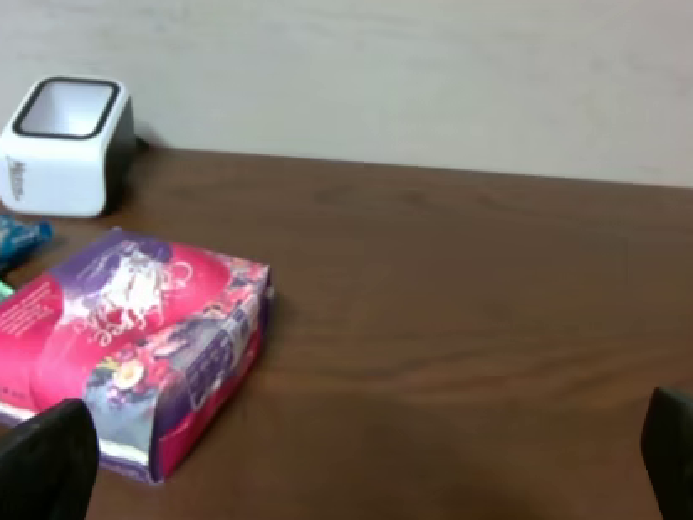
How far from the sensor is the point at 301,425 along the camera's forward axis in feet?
0.97

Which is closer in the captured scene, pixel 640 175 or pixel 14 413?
pixel 14 413

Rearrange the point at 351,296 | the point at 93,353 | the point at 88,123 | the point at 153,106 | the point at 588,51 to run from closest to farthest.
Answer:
the point at 93,353
the point at 351,296
the point at 88,123
the point at 588,51
the point at 153,106

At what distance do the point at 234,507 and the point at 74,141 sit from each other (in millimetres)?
318

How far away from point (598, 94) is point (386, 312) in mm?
346

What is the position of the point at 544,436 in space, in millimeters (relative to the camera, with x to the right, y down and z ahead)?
(110, 98, 301)

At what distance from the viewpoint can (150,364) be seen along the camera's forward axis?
0.839 ft

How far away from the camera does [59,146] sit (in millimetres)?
429

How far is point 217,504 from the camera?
0.26 metres

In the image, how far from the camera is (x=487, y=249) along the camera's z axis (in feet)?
1.53

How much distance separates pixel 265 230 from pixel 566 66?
13.29 inches

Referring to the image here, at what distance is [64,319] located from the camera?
0.28 metres

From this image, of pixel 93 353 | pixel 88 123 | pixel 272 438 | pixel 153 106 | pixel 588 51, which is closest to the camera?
pixel 93 353

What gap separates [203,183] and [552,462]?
391mm

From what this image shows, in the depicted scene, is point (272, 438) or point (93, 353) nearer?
point (93, 353)

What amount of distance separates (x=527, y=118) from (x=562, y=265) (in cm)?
18.7

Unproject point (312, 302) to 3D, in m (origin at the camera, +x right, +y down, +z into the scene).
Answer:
(-0.023, 0.030, 0.386)

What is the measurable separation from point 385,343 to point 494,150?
0.31 m

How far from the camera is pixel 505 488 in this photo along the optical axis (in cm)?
27.2

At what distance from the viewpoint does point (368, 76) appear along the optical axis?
53.8 cm

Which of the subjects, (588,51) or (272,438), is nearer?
(272,438)

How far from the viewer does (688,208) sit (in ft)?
1.85

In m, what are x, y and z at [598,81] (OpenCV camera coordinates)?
(0.253, -0.180, 0.535)
